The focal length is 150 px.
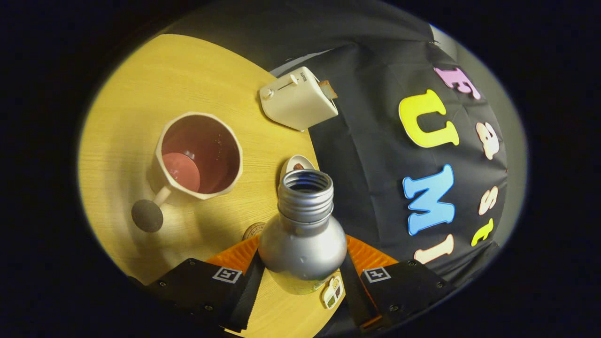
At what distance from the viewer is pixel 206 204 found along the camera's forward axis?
0.605ft

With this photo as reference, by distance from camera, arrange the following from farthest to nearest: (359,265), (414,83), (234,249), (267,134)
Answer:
1. (414,83)
2. (267,134)
3. (234,249)
4. (359,265)

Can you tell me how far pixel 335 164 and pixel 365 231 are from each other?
0.408 meters

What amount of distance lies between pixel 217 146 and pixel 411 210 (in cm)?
76.6

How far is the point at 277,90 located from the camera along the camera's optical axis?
1.092 feet

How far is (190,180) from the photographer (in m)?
0.166

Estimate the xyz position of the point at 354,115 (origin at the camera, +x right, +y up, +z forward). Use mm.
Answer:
(240, 323, 651)

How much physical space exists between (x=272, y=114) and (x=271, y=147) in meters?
0.102

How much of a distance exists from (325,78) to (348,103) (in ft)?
0.780

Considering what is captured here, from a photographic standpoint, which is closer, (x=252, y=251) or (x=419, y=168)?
(x=252, y=251)

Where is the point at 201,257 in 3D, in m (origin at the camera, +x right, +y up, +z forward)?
(-0.137, -0.126, 0.142)

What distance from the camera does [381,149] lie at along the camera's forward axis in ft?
2.026

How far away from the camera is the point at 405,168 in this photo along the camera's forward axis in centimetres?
58.0

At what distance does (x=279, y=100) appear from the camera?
338 mm

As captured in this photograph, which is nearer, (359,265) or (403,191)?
(359,265)

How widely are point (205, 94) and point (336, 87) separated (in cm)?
67.7

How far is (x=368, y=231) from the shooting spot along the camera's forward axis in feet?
2.163

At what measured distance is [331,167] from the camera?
713 millimetres

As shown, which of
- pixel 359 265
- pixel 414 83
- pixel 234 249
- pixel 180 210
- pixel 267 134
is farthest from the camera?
pixel 414 83

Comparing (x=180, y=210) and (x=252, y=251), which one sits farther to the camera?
(x=180, y=210)

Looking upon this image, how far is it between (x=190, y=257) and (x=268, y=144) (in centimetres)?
31.4

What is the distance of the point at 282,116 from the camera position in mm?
376

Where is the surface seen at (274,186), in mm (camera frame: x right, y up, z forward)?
(-63, -27, 325)
